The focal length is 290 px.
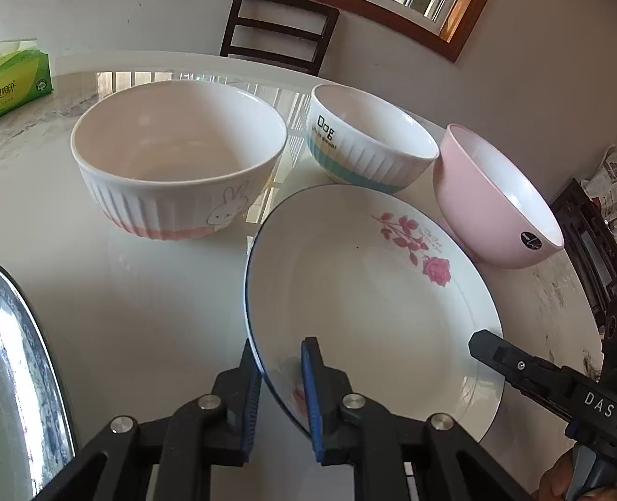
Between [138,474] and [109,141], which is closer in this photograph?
[138,474]

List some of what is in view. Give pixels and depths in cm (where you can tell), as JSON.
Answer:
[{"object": "Dog bowl", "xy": [368, 139], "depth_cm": 17.8}, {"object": "rabbit bowl", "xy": [179, 162], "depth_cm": 17.7}, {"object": "rose plate", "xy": [372, 301], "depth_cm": 17.3}, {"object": "pink bowl", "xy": [495, 200], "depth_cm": 16.8}, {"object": "table", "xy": [26, 207]}]

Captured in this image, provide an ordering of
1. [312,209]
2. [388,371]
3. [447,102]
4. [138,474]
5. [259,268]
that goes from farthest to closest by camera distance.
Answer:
[447,102] → [312,209] → [388,371] → [259,268] → [138,474]

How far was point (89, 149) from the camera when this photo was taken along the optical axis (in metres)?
0.112

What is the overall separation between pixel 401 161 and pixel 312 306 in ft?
0.386

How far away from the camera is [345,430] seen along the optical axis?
0.228ft

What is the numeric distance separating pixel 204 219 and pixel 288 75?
0.384m

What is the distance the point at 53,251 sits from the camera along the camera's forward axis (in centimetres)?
11.9

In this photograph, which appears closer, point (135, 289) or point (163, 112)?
point (135, 289)

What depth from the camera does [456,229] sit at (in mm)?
218

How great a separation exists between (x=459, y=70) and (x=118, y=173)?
128.5 cm

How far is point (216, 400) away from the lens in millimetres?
73

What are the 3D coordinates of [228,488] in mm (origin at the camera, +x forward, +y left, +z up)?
(87, 31, -100)

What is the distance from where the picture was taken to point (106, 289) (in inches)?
4.77

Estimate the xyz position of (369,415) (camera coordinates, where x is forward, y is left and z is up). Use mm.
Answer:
(71, -19, -46)

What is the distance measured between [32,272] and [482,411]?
0.269 metres

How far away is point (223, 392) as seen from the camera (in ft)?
0.262

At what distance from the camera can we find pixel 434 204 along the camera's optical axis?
28.3 centimetres
